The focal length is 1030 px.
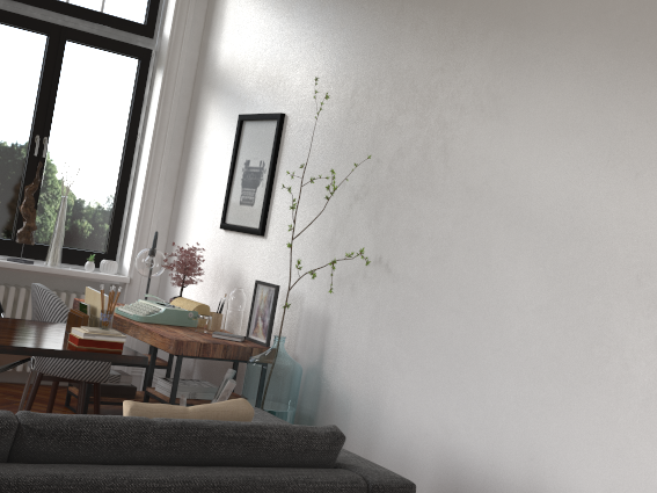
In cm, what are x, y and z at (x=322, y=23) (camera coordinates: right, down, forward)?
(-3, -141, 652)

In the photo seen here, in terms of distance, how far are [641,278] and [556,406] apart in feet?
2.25

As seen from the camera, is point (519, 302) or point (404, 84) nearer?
point (519, 302)

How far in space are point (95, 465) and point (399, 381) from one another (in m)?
2.41

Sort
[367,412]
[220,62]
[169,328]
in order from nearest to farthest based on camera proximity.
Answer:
[367,412] < [169,328] < [220,62]

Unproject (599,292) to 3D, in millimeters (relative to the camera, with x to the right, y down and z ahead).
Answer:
(1120, 192, 4168)

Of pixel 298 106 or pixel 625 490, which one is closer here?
pixel 625 490

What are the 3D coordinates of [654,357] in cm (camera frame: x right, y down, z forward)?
(126, 43, 388)

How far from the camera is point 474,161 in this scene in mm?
5002

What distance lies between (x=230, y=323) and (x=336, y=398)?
97 cm

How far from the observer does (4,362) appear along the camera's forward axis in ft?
15.9

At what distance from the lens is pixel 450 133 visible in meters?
5.20

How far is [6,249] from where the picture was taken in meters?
7.80

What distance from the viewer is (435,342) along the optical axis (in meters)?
5.07

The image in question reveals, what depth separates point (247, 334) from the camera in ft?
20.9

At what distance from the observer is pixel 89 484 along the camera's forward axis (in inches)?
117

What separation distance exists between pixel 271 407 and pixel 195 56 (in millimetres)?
3470

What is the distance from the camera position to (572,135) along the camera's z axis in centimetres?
444

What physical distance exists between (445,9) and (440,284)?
1.47 metres

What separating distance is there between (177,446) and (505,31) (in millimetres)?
2705

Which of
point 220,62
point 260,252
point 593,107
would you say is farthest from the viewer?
point 220,62

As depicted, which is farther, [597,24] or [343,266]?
[343,266]

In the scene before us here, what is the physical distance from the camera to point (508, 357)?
459 cm
